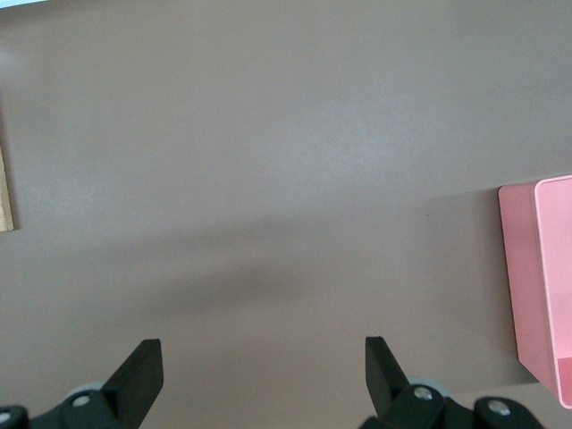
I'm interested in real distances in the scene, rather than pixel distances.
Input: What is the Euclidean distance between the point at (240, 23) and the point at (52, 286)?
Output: Approx. 534 millimeters
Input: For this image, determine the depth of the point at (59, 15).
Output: Approx. 541 millimeters
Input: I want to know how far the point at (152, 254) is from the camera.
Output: Approx. 572 millimeters
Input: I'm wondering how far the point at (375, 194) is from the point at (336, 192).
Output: Approx. 63 millimeters
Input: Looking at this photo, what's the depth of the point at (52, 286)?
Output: Approx. 582 millimeters
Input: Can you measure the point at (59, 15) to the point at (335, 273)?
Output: Approx. 601 millimeters
